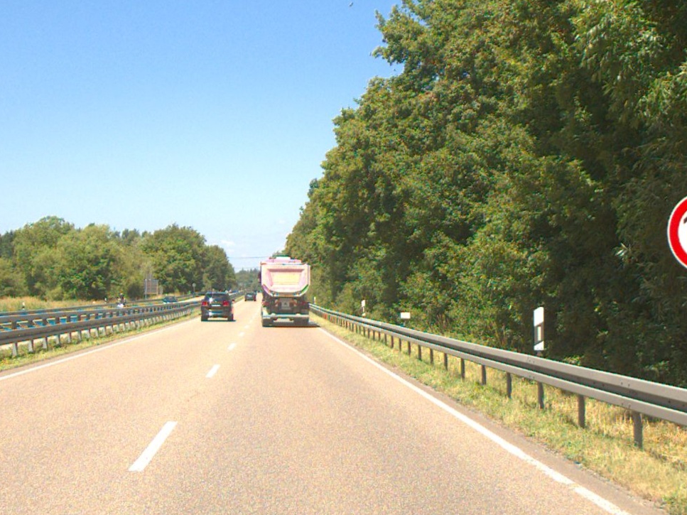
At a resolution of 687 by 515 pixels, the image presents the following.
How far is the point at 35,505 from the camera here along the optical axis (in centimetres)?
817

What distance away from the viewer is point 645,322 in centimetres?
1625

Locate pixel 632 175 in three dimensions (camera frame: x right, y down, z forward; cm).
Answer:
(409, -110, 1648)

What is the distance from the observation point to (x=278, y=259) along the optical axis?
67.3m

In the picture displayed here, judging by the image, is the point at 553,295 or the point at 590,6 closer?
the point at 590,6

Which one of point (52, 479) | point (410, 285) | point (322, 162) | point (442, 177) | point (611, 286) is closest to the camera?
point (52, 479)

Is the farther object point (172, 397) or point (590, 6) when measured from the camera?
point (172, 397)

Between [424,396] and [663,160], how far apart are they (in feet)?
19.5

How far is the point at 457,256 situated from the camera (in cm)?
3524

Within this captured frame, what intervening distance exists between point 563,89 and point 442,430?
272 inches

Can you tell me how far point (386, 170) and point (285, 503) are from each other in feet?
124

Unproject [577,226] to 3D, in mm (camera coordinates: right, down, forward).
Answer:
(3776, -473, 18804)

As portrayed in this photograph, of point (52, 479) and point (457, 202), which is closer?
point (52, 479)

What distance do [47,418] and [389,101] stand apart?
38.8 m

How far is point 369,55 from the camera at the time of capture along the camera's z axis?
169ft

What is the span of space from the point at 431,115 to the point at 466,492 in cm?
3770

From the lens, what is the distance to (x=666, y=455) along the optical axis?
1090 centimetres

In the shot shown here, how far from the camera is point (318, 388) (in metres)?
19.3

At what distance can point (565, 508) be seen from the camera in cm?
846

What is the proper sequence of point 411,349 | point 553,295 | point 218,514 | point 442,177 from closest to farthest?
point 218,514
point 553,295
point 411,349
point 442,177

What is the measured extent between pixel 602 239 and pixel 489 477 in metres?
9.16

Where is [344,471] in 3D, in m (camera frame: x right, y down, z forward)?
(0.00, 1.79, 10.05)

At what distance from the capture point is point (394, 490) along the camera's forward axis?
903cm
